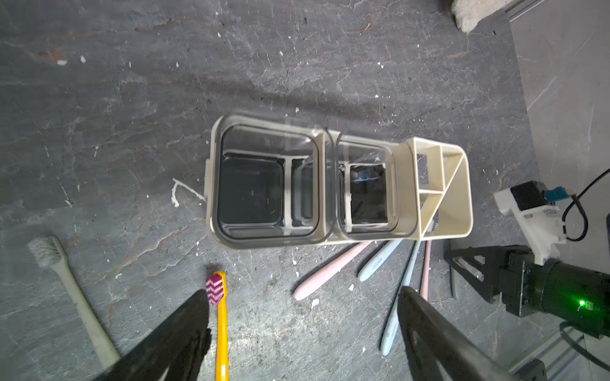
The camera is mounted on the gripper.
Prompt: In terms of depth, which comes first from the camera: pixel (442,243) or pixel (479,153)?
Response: Pixel (442,243)

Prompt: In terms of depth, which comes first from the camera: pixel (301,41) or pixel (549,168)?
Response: Pixel (301,41)

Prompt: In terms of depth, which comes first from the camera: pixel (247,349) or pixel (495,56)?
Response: Pixel (247,349)

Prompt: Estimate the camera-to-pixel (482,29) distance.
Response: 48.4 centimeters

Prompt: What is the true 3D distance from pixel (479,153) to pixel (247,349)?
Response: 49.5 centimeters

